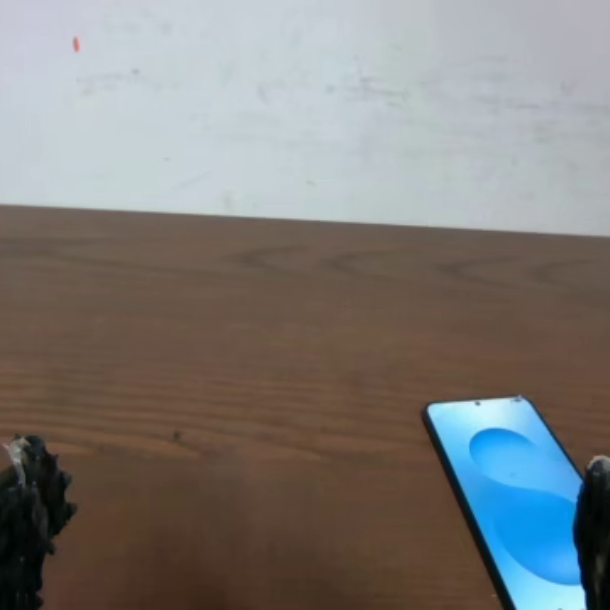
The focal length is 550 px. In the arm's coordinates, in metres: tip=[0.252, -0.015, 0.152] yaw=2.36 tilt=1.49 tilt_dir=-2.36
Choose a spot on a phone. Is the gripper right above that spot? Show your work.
Phone: pixel (514, 475)
Spot straight below the gripper: below the picture
Error right in the picture ≈ 0.118 m
Error up in the picture ≈ 0.152 m
Picture right, in the arm's axes = (cos(yaw), sin(yaw)) = (cos(2.36), sin(2.36)) = (-0.710, 0.704)
Picture up, in the arm's axes = (-sin(yaw), cos(yaw)) = (-0.704, -0.710)
Move = error right * picture right + error up * picture up = 0.118 * (-0.710, 0.704) + 0.152 * (-0.704, -0.710) = (-0.191, -0.025) m
Goal = tip + move = (0.252, -0.015) + (-0.191, -0.025) = (0.061, -0.040) m
Distance to move = sqrt((-0.191)^2 + (-0.025)^2) = 0.193 m
Lined up (within 0.02 m)? 0.193 >= 0.02, so no
